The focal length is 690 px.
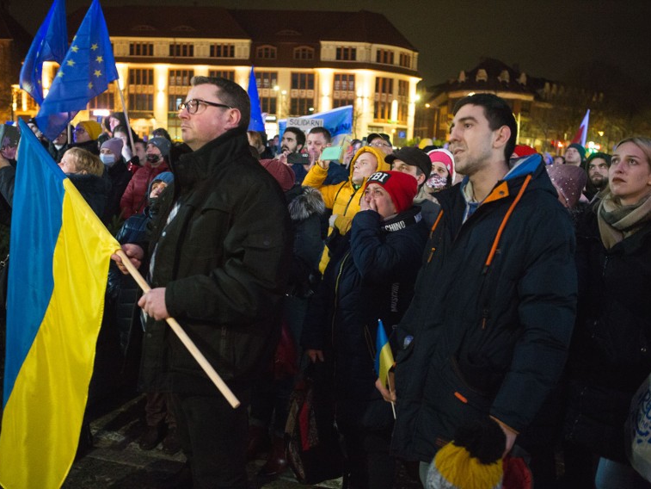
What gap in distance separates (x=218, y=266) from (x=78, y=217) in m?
0.84

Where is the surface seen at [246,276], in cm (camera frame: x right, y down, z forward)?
(-34, 14, 295)

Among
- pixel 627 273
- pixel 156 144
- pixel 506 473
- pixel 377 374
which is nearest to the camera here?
pixel 506 473

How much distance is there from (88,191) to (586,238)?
11.8 ft

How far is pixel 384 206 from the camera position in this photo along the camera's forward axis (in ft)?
12.8

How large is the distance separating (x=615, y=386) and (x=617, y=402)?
75 mm

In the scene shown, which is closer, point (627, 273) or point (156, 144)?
point (627, 273)

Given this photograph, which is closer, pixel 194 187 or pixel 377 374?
pixel 194 187

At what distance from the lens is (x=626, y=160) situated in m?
3.39

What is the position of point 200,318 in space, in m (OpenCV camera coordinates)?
(-0.53, 0.31, 2.92)

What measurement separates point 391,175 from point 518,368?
1.73 meters

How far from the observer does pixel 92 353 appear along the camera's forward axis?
337cm

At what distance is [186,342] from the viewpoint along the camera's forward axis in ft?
9.27

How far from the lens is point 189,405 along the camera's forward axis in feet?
10.2

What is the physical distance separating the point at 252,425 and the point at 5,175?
7.86 feet

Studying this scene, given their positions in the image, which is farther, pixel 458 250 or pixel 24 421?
pixel 24 421

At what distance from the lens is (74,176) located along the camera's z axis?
515 centimetres

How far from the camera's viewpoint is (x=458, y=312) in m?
2.62

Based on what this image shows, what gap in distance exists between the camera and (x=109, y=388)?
5360 millimetres

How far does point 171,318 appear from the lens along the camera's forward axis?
290 centimetres

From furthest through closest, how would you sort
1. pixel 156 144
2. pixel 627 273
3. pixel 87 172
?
1. pixel 156 144
2. pixel 87 172
3. pixel 627 273

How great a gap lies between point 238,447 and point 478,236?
1476 mm

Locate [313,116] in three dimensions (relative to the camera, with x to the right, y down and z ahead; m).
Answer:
(-0.21, -2.19, 11.88)
